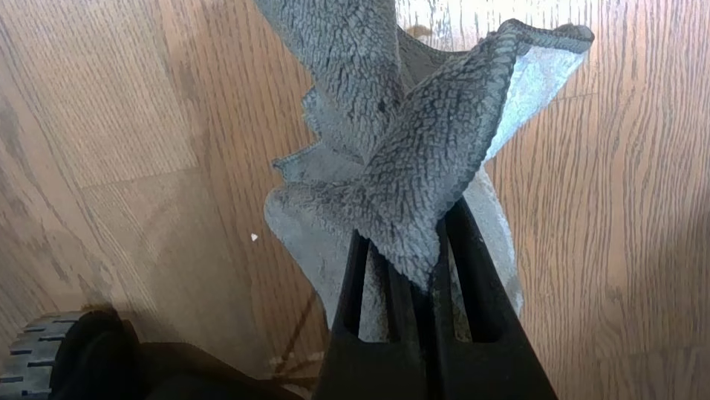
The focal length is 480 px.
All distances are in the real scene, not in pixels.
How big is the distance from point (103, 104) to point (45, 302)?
0.253 m

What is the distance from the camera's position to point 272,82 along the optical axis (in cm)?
43.7

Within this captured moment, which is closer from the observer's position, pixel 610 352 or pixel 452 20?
pixel 452 20

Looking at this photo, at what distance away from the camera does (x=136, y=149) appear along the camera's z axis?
47.2cm

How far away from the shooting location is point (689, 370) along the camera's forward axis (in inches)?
22.04

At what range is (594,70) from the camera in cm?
41.7

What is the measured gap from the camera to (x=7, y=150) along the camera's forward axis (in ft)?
1.583

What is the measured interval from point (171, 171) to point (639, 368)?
1.885 feet

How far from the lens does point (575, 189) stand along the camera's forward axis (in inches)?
18.28

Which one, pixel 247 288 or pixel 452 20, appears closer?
pixel 452 20

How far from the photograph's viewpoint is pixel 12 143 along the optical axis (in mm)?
478

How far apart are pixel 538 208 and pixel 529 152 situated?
0.061 metres

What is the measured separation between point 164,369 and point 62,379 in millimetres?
113

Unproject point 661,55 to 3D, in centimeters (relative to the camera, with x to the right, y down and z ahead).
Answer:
(26.6, -12.5, 41.2)

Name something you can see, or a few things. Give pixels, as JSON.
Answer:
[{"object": "dark grey cloth", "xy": [399, 164]}]

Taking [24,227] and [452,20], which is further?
[24,227]

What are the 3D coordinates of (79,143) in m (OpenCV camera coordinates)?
(-0.265, -0.054, 0.474)

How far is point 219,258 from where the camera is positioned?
0.512 m
